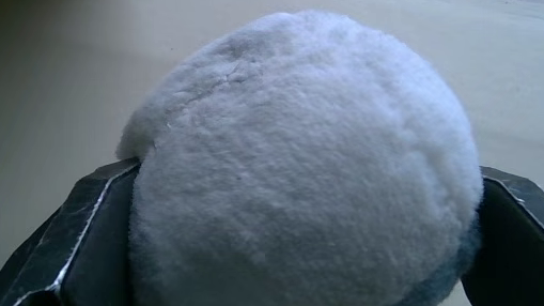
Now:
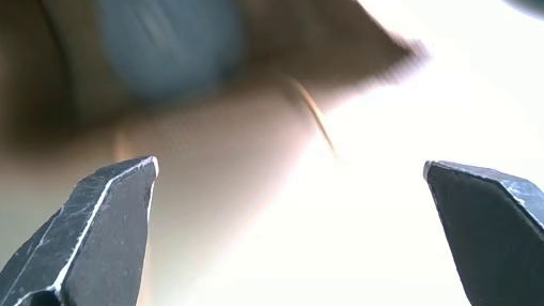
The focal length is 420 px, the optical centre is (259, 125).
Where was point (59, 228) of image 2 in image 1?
on the gripper
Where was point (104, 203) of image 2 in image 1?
on the gripper
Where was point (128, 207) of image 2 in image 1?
on the gripper
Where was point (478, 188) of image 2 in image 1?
on the gripper
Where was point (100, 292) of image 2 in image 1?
on the gripper
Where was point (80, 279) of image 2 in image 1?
on the gripper
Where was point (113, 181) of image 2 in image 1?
on the gripper
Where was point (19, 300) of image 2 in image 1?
on the gripper
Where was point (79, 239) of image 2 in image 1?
on the gripper
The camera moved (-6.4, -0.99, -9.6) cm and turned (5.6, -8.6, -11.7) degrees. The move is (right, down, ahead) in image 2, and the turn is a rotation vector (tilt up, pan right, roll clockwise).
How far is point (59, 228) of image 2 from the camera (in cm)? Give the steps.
In image 1: it moves with the camera, so can't triangulate
Depth by eye ≈ 6.5 cm
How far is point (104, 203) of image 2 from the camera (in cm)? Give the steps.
In image 1: it moves with the camera, so can't triangulate
Depth by eye ≈ 7.1 cm
